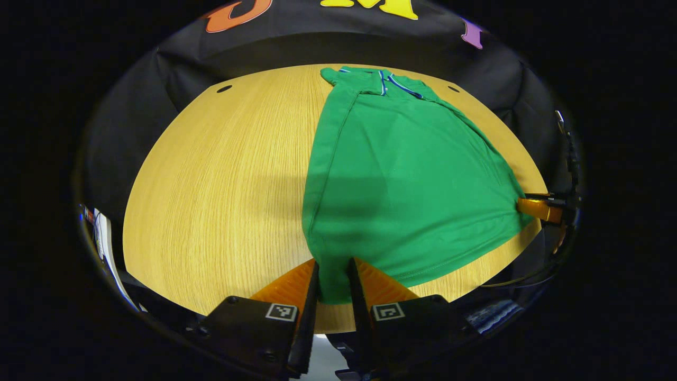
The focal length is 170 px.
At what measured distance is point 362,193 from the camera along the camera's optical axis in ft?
0.542

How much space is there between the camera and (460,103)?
1.112 ft

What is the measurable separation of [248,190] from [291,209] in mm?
57

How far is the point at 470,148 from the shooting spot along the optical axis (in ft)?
0.705

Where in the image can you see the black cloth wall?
[317,42]

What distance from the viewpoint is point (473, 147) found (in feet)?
0.716

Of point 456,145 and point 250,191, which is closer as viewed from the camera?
point 250,191

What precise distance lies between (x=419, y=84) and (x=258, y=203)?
1.667 ft

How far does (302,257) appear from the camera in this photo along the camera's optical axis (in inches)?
5.28

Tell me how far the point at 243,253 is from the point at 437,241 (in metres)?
0.189

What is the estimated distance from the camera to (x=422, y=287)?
121 millimetres

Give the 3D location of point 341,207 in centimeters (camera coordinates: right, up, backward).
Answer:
(0.4, -1.4, -15.7)

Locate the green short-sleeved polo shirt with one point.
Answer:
(402, 174)

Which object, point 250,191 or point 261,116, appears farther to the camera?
point 261,116

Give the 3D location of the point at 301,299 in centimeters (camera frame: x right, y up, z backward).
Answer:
(-2.1, -6.9, -7.8)

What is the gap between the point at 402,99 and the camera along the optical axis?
270 mm

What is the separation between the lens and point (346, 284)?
0.124 metres

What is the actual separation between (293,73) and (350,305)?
572 millimetres

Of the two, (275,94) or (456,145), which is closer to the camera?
(456,145)

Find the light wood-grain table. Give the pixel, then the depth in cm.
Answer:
(211, 185), 16.5 cm
